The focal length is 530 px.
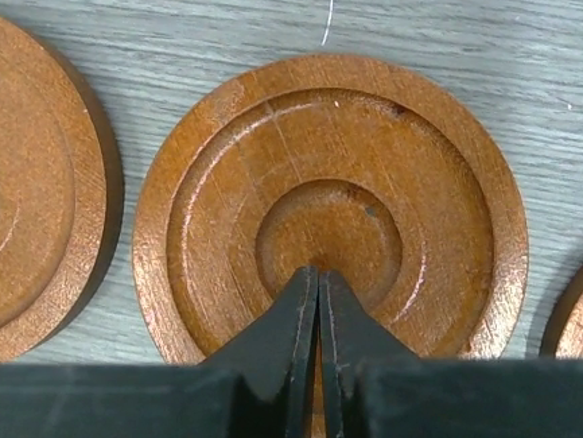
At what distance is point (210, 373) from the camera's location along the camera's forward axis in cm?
3.4

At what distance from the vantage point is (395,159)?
0.469ft

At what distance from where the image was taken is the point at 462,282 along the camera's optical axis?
14.2cm

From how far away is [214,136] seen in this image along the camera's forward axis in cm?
14.6

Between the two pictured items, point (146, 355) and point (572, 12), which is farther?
point (146, 355)

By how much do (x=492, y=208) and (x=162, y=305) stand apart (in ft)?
0.308

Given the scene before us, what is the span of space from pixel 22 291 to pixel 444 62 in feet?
0.453

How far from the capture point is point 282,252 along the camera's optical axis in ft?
0.498

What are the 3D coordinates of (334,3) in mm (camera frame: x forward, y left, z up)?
(151, -13, 62)

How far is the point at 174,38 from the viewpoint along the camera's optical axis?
15.7cm

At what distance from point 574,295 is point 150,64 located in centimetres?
13.8

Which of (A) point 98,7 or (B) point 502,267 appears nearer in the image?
(B) point 502,267

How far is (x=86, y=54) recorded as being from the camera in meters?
0.161

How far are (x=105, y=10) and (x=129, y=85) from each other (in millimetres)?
23

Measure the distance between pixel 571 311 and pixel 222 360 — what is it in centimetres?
10.3

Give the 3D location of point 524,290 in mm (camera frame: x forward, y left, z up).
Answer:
(137, -62, -19)

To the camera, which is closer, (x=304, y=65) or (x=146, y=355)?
(x=304, y=65)

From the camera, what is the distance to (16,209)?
0.156 metres

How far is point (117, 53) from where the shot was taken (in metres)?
0.160

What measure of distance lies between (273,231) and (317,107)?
0.120 feet

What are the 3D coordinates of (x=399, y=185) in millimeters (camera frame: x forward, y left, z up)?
(143, -30, 9)
